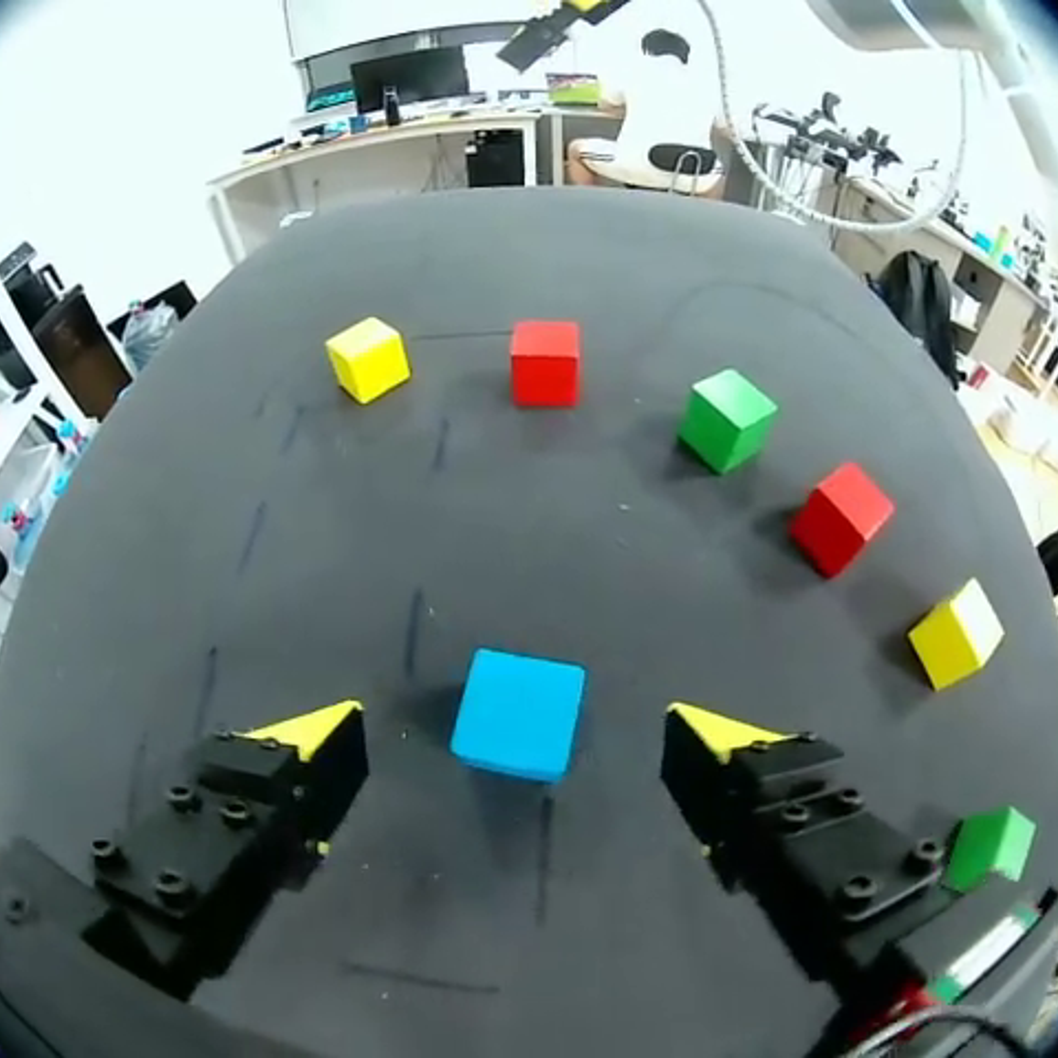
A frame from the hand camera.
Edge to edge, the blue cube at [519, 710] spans 3.0 centimeters.
